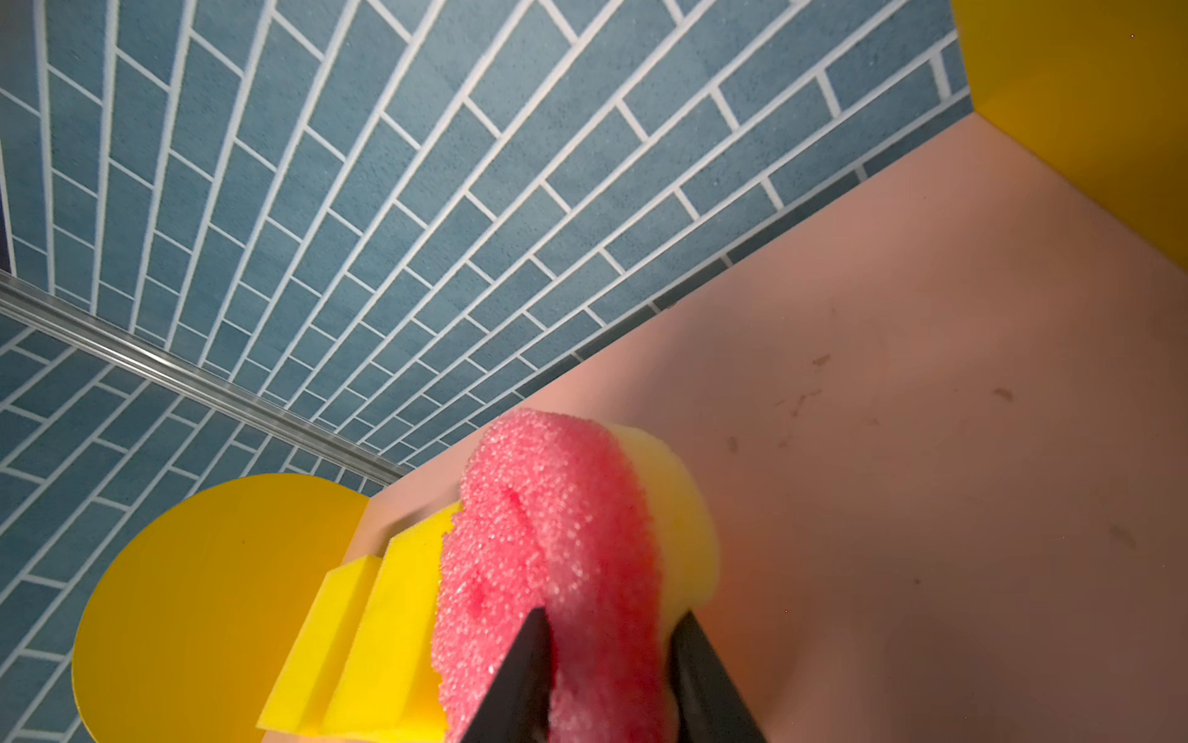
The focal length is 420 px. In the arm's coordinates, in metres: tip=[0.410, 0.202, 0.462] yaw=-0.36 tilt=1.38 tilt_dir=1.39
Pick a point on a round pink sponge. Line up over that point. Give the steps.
Round pink sponge: pixel (564, 527)
Where the gripper would land: (599, 628)
Error right in the picture ≈ 0.010 m (measured in the arm's xy plane; from this camera angle, the point appears left of the landing spot)
Error up in the picture ≈ 0.009 m
Picture right, in the arm's axes = (cos(yaw), sin(yaw)) = (cos(-0.36), sin(-0.36)) = (0.936, -0.352)
Picture up, in the arm's axes = (-sin(yaw), cos(yaw)) = (0.352, 0.936)
Move = error right × picture right + error up × picture up = 0.010 × (0.936, -0.352) + 0.009 × (0.352, 0.936) = (0.013, 0.005) m
New position = tip + move = (0.410, 0.202) + (0.013, 0.005) = (0.423, 0.207) m
Length of the move = √(0.013² + 0.005²) = 0.014 m
Lined up already (within 0.02 m)? 0.014 < 0.02, so yes
